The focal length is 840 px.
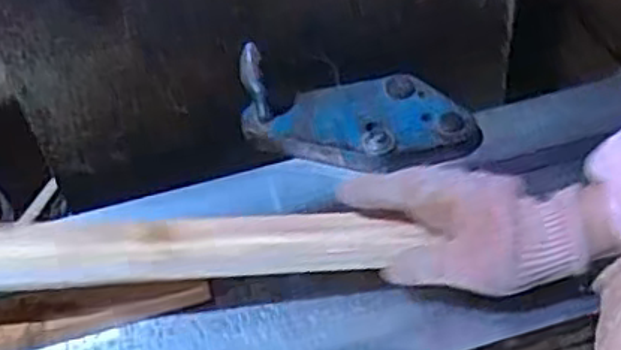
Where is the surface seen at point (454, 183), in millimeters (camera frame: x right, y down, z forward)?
(105, 6, 608)

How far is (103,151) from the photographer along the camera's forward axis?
2.494ft

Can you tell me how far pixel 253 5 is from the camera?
0.694m

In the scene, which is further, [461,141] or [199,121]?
[199,121]

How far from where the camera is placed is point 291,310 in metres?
0.640

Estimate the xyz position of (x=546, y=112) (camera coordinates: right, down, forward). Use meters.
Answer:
(0.204, -0.053, 0.713)

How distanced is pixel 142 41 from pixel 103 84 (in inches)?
2.14

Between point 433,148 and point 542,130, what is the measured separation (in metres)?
0.101

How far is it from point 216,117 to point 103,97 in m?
0.103

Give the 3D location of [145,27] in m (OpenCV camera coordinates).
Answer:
(-0.135, -0.121, 0.686)

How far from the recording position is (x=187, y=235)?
23.67 inches

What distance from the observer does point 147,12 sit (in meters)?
0.676

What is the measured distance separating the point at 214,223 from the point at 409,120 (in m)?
0.191

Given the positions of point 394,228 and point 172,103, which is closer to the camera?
point 394,228

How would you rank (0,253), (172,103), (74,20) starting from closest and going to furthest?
(0,253), (74,20), (172,103)

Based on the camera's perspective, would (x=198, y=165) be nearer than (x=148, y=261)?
No

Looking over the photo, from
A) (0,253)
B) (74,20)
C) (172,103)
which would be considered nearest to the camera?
(0,253)

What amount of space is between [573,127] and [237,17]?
0.981ft

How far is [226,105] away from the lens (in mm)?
765

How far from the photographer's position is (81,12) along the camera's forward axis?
0.659m

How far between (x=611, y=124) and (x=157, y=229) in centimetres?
37.6

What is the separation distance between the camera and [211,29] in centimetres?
70.4

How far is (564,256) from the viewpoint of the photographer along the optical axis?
1.850ft
